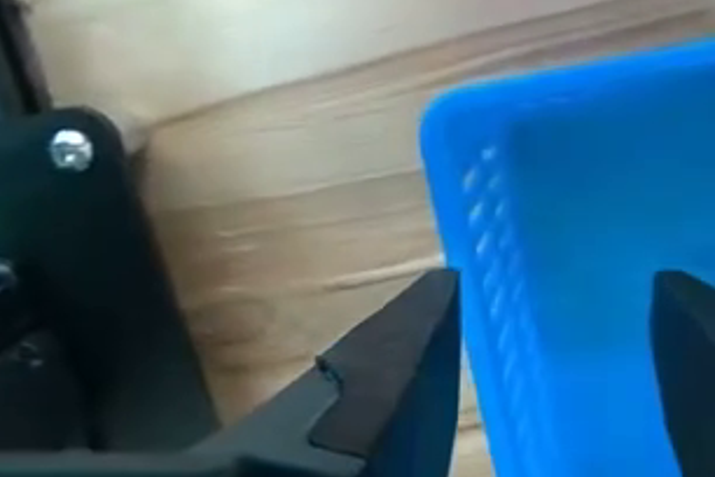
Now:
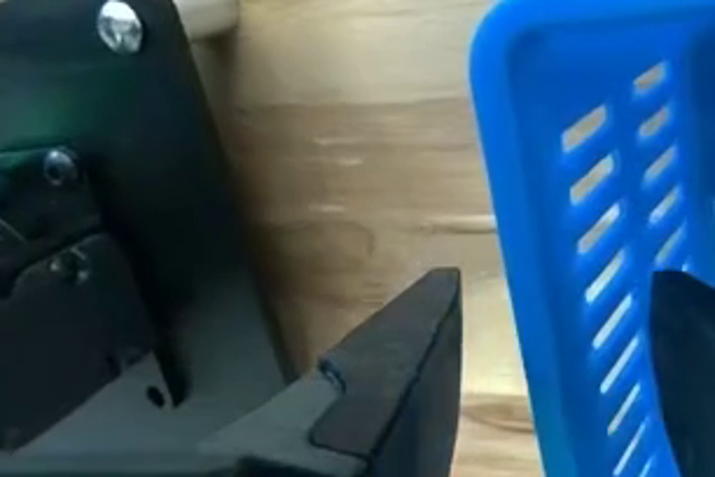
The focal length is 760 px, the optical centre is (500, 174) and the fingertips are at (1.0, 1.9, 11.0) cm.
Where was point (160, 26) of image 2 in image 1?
[106, 147]
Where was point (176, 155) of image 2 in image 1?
[113, 254]
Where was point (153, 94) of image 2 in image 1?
[93, 205]
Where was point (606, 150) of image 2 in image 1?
[480, 195]
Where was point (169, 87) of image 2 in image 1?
[113, 196]
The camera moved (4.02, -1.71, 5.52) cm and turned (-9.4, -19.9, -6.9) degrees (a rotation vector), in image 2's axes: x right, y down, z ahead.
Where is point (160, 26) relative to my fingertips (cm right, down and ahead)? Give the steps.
In image 1: (106, 147)
Lens distortion: small
With the camera's turn undone = (106, 147) rotated by (9.4, 19.9, 6.9) degrees = (407, 0)
Disparity in x = 407 - 160 = 247 px
Pixels from centre = 407 - 500 = -93 px
Depth = (focal length · move right - pixels from centre · move ahead) / disparity = (760 · 4.02 - (-93) · 5.52) / 247 = (3055.2 - (-513.36)) / 247 = 3568.56 / 247 = 14.4 cm
Right of the camera = (x - centre x) · depth / focal length = (160 - 500) · 14.4 / 760 = -6.4 cm
Down from the camera = (y - centre y) · depth / focal length = (26 - 174) · 14.4 / 760 = -2.8 cm
From the fingertips = (right, down, depth) - fingertips = (-6.4, -2.8, 14.4) - (1.0, 1.9, 11.0) = (-7.4, -4.7, 3.4) cm
Between the fingers? no
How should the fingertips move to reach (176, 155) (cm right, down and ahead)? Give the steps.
In image 1: (113, 254)
Lens distortion: small
With the camera's turn undone = (113, 254) rotated by (9.4, 19.9, 6.9) degrees = (407, 99)
Disparity in x = 407 - 176 = 231 px
Pixels from centre = 407 - 500 = -93 px
Depth = (focal length · move right - pixels from centre · move ahead) / disparity = (760 · 4.02 - (-93) · 5.52) / 231 = (3055.2 - (-513.36)) / 231 = 3568.56 / 231 = 15.4 cm
Right of the camera = (x - centre x) · depth / focal length = (176 - 500) · 15.4 / 760 = -6.6 cm
Down from the camera = (y - centre y) · depth / focal length = (155 - 174) · 15.4 / 760 = -0.4 cm
From the fingertips = (right, down, depth) - fingertips = (-6.6, -0.4, 15.4) - (1.0, 1.9, 11.0) = (-7.6, -2.3, 4.4) cm
Between the fingers? no
